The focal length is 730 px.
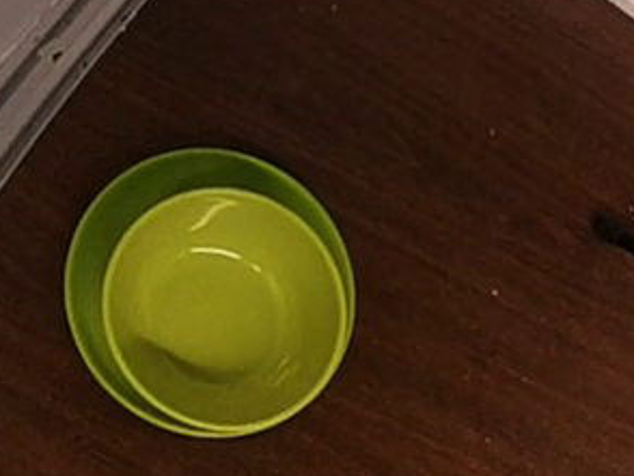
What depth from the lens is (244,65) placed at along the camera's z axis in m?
0.434

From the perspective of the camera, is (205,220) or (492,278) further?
(492,278)

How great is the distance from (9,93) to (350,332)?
0.246 m

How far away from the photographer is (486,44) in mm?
493

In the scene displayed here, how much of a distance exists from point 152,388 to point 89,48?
210mm

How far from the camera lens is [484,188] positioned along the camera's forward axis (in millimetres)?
456

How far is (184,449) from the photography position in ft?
1.181

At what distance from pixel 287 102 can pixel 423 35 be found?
0.379 ft

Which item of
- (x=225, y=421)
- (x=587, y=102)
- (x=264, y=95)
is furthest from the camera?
(x=587, y=102)

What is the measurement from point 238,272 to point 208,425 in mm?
88

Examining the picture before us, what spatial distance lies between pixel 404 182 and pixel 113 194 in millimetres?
176

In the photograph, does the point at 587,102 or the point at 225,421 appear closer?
the point at 225,421

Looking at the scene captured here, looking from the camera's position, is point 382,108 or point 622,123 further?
point 622,123

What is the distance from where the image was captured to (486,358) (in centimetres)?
42.1

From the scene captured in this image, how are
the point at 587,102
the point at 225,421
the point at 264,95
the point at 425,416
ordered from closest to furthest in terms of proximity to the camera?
the point at 225,421 → the point at 425,416 → the point at 264,95 → the point at 587,102

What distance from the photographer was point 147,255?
350 mm

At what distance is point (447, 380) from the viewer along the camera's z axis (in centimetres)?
41.0

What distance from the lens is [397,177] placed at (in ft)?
1.446

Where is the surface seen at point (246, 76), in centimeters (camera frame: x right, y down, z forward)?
(-4.4, -9.7, 43.2)

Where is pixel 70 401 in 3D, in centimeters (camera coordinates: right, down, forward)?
(-12.6, 8.3, 35.1)

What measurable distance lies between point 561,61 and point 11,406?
435 mm

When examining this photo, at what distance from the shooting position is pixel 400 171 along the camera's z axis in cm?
44.3

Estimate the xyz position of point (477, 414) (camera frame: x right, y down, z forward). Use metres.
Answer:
(0.092, 0.104, 0.409)
